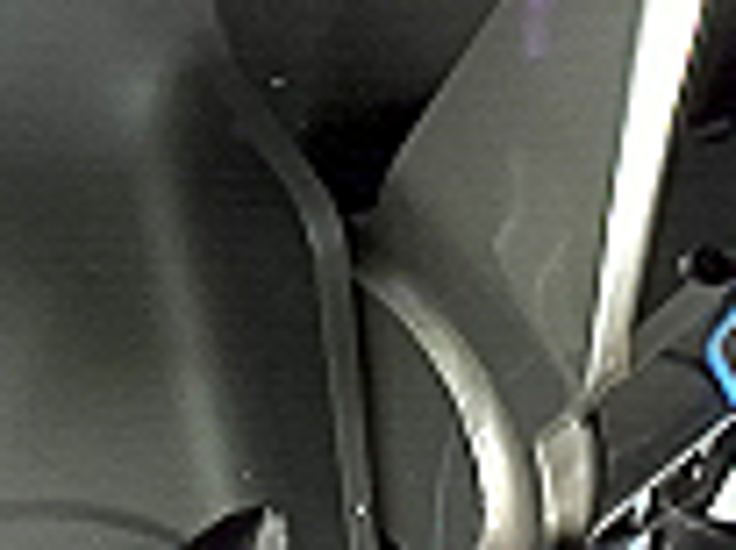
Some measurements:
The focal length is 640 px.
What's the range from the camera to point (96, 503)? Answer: about 18.8 cm
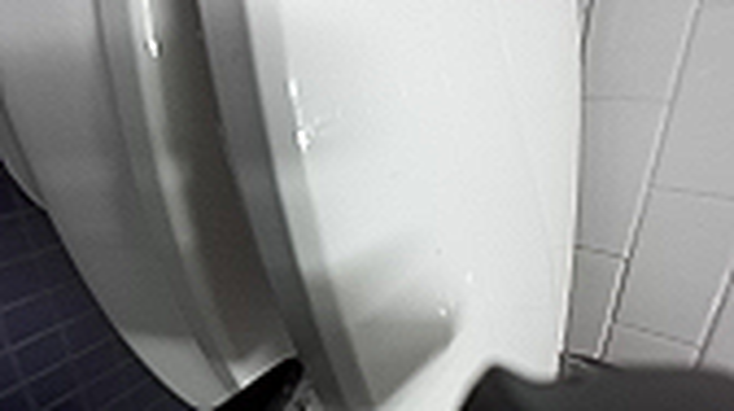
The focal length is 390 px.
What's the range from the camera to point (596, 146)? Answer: about 41.4 cm
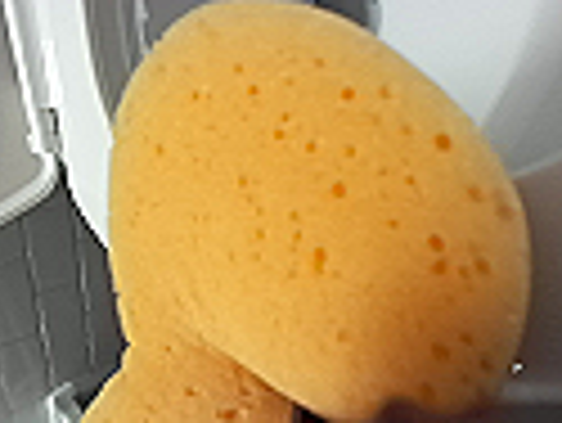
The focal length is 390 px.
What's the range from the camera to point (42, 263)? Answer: about 68.0 cm
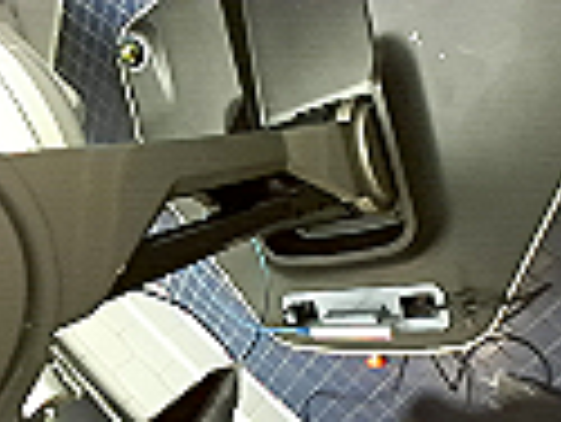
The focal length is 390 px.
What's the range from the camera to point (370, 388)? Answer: about 97.0 cm
